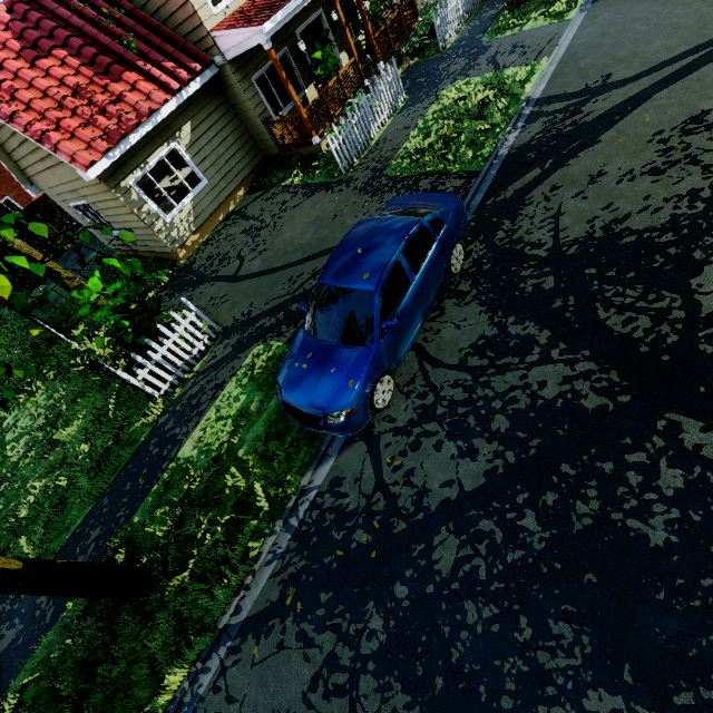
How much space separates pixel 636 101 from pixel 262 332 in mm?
8715

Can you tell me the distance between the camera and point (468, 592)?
371 cm

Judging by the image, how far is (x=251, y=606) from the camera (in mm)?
4605

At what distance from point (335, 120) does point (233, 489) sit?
1182 centimetres

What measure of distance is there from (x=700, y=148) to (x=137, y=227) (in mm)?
13610

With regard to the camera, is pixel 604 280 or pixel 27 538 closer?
pixel 604 280

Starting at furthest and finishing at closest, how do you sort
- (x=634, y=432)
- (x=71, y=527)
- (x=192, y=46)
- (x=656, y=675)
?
(x=192, y=46), (x=71, y=527), (x=634, y=432), (x=656, y=675)

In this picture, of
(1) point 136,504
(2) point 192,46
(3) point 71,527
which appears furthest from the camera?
(2) point 192,46

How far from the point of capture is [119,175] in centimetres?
991

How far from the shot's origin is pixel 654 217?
5.28 meters

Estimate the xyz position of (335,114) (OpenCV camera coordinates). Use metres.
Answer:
(-0.68, -8.05, 11.84)

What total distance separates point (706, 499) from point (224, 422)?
6.57 meters

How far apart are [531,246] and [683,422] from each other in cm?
343

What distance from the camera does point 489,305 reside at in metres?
5.67

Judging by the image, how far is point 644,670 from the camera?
9.56 feet

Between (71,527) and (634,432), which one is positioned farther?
(71,527)

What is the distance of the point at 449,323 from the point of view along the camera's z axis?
5.81m

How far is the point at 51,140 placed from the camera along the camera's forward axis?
8.84 m

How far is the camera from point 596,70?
8.12 meters

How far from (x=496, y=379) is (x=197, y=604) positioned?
5.02m

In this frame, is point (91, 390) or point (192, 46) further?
point (192, 46)

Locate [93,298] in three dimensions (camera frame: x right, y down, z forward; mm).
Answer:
(-5696, -1264, 7707)

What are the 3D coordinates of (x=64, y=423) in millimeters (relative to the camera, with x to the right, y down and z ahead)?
(-7434, 1713, 9062)
